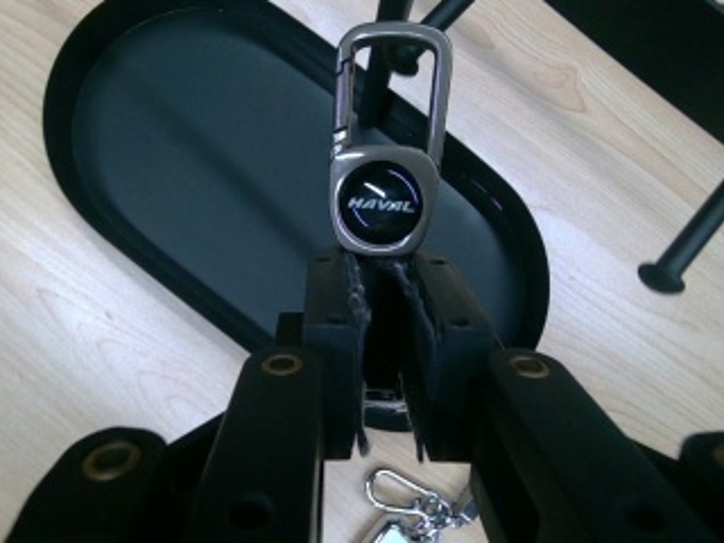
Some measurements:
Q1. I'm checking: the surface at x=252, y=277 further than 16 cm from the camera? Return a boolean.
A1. true

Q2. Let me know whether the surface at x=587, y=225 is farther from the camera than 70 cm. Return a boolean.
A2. false

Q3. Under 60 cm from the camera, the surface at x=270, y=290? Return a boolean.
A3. true

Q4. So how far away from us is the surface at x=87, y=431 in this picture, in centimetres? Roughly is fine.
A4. 27 cm

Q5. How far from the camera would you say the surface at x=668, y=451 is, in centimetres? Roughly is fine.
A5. 30 cm

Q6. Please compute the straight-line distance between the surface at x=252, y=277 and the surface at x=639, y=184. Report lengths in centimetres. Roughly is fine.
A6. 24 cm

